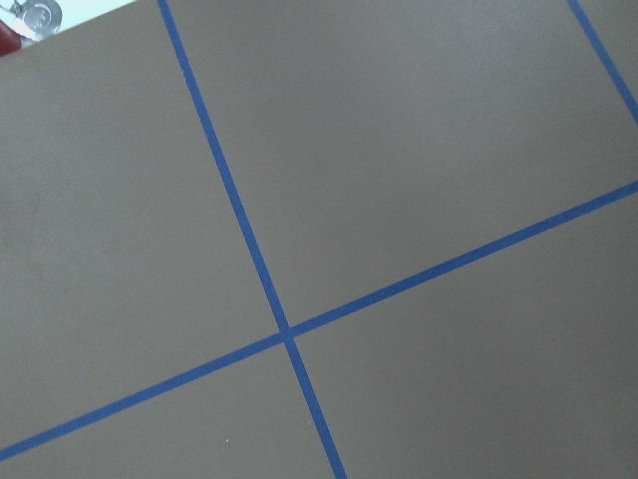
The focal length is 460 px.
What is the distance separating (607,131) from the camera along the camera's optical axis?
0.465 m

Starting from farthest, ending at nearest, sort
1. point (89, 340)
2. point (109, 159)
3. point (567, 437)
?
point (109, 159) > point (89, 340) > point (567, 437)

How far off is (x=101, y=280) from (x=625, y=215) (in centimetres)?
52.4

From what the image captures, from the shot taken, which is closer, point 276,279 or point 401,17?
point 276,279

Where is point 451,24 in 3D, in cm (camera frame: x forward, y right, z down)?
(49.9, 14.3, -23.4)

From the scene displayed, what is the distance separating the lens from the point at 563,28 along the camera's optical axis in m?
0.490

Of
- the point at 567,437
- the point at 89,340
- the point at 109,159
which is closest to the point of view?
the point at 567,437

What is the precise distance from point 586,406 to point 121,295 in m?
0.454

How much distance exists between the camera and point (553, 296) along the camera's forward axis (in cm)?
43.8

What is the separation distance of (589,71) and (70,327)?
593 mm

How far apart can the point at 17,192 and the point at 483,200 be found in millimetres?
489

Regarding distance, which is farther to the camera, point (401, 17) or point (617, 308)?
point (401, 17)

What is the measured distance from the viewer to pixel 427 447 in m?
0.420

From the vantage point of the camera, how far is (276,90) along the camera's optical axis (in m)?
0.497

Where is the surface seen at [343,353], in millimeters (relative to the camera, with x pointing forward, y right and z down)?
(441, 23, 107)

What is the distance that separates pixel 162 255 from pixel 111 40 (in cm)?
25.7

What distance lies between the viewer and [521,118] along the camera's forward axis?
1.555ft

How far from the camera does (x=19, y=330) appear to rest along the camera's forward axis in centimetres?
46.6

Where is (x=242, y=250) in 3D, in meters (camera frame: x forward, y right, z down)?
(0.466, -0.077, 0.009)

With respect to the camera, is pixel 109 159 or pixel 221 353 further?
pixel 109 159

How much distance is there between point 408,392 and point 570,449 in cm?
15.0

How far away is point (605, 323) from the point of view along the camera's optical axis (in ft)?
1.411

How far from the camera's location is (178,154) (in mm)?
490
